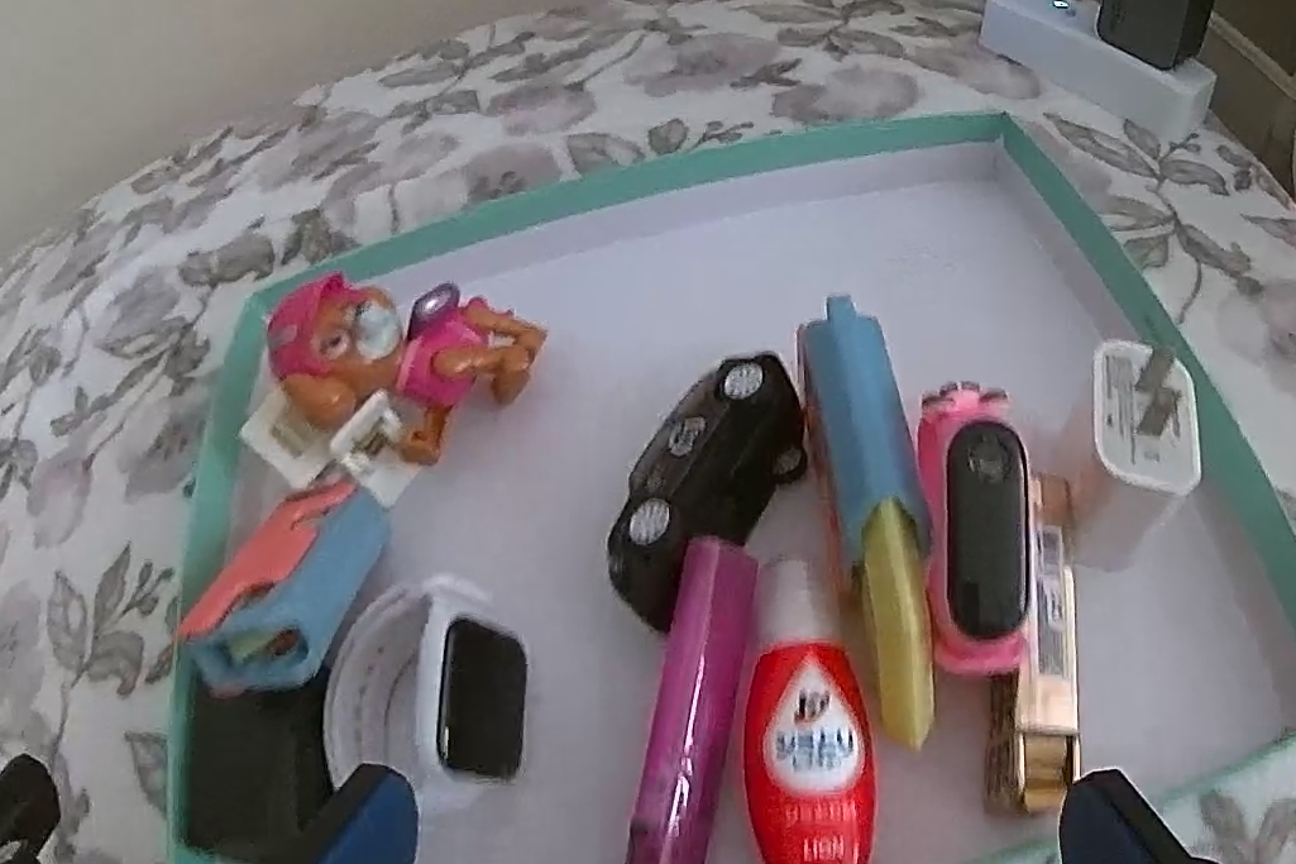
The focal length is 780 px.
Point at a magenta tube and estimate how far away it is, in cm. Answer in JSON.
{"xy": [707, 648], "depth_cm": 17.2}
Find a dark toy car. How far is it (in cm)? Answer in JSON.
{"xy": [728, 443], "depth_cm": 18.6}
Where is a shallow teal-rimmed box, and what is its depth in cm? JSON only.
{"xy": [1234, 471], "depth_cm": 17.9}
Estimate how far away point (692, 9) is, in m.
0.37
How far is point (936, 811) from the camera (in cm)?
17.0
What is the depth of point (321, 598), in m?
0.17
